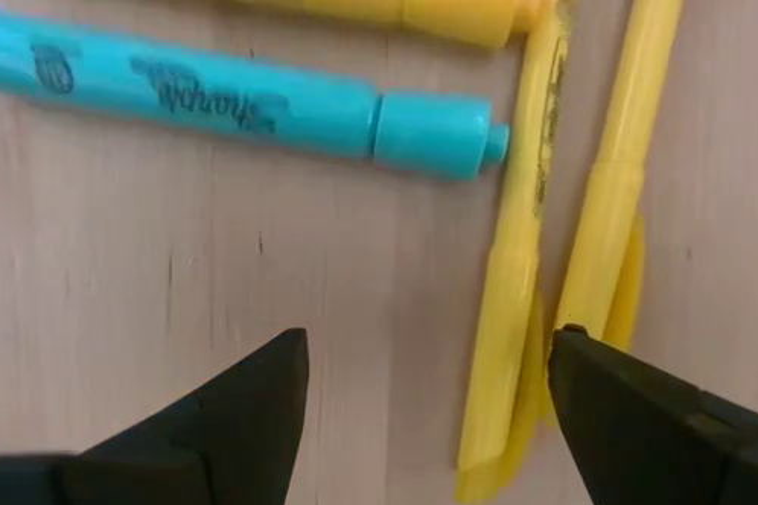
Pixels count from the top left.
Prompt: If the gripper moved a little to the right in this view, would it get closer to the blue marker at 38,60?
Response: No

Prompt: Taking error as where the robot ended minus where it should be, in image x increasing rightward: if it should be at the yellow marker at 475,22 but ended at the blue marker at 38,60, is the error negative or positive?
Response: Negative

